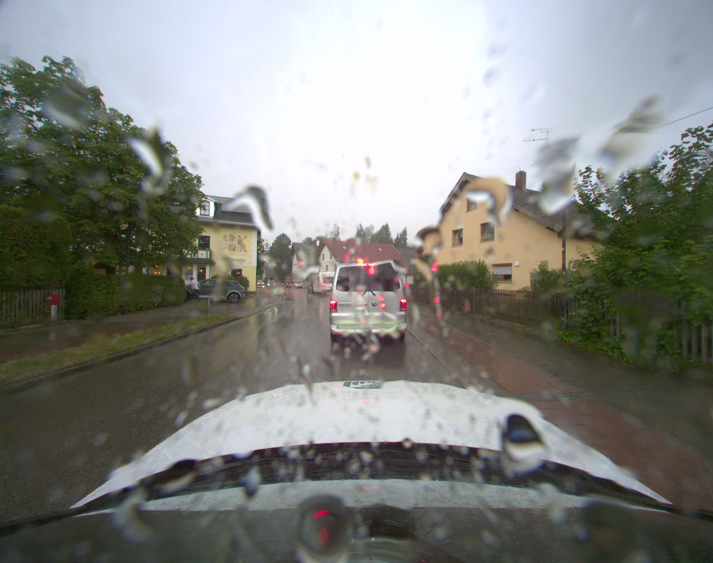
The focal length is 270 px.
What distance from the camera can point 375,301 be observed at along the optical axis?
6053 millimetres

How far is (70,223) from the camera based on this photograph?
8.46 metres

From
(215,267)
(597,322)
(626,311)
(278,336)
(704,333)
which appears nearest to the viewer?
(704,333)

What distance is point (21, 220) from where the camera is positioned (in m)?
7.10

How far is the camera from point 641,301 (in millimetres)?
4635

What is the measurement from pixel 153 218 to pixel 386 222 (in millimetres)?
10727

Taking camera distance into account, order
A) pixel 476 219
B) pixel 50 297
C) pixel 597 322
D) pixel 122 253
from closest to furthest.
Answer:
pixel 597 322, pixel 50 297, pixel 122 253, pixel 476 219

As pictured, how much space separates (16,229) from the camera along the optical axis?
703cm

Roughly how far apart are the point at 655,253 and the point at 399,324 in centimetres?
479

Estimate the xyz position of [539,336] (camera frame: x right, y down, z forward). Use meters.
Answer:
(4.36, 1.37, 6.54)

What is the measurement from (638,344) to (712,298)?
3.82 feet

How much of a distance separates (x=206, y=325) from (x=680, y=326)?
11619 millimetres

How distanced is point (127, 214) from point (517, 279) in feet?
64.1

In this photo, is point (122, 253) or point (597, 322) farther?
point (122, 253)

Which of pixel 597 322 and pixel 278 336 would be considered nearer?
pixel 597 322

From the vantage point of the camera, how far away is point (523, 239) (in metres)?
14.7

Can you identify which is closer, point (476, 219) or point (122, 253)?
point (122, 253)

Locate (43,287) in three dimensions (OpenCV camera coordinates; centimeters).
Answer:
(-969, 23, 813)

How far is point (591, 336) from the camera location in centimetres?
544

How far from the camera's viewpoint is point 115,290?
1039cm

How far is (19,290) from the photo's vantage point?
750 cm

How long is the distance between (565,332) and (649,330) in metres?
1.88

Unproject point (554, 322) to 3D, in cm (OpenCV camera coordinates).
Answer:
(464, 101, 643)
